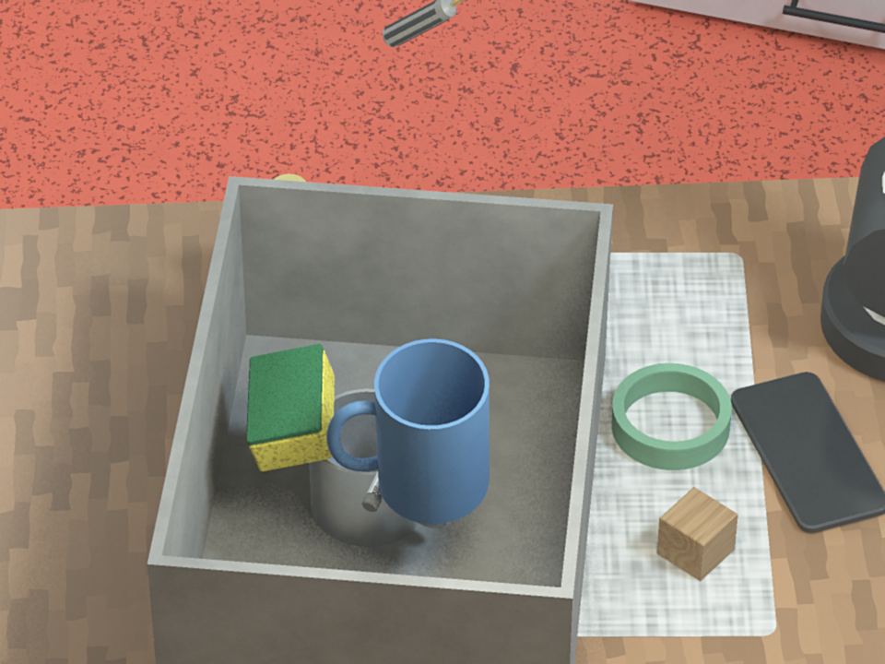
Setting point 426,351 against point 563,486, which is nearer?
point 426,351

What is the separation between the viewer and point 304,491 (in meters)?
2.83

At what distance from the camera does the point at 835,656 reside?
8.908 ft

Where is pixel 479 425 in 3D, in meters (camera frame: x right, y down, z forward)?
(0.027, 0.068, 2.620)

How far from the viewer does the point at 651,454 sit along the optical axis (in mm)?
2837

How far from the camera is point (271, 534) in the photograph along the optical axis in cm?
279.4

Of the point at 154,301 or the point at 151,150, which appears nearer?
the point at 154,301

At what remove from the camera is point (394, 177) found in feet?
13.63

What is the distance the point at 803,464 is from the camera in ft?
9.31

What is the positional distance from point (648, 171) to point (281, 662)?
164.2 cm

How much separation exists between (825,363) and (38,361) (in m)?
0.64

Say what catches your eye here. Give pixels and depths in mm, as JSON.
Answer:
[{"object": "phone", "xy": [808, 452], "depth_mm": 2848}, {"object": "mug", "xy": [426, 431], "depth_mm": 2595}]

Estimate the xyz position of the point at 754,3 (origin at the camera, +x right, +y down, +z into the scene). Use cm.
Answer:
(37.0, -38.9, 430.1)

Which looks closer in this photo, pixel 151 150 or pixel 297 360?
pixel 297 360

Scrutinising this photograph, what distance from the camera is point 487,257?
2853 millimetres

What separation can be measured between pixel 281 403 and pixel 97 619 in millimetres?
214

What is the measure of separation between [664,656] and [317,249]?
43.3cm

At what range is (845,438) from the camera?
9.377 ft
